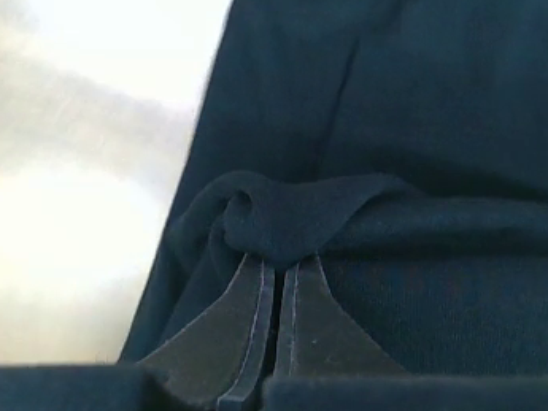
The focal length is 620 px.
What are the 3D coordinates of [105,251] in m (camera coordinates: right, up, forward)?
(-0.066, -0.018, 0.251)

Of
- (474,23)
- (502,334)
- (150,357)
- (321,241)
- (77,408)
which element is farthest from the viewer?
(474,23)

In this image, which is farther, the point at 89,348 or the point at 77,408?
the point at 89,348

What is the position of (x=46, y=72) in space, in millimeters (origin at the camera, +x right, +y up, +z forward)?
(-85, 50, 237)

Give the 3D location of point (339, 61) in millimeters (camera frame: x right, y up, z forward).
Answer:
(24, 54, 229)

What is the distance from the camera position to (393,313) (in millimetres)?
172

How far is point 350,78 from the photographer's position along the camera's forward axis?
229 millimetres

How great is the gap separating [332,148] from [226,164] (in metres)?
0.040

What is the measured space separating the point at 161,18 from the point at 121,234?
8.5 centimetres

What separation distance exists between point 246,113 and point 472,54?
88 mm

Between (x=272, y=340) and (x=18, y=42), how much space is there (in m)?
0.189

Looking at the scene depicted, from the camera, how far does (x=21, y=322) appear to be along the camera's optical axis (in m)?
0.258

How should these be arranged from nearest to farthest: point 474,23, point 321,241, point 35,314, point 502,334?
point 321,241 → point 502,334 → point 474,23 → point 35,314

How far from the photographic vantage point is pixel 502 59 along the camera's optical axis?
0.747 feet

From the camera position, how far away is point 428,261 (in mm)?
180

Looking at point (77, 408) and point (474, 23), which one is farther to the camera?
point (474, 23)

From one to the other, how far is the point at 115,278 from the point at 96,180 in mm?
40

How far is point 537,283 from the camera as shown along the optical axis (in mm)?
187

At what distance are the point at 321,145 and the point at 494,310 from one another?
88 mm

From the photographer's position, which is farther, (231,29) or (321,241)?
(231,29)

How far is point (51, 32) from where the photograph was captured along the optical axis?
0.234 metres

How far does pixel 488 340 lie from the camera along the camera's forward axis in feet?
0.591

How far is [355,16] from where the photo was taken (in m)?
0.225
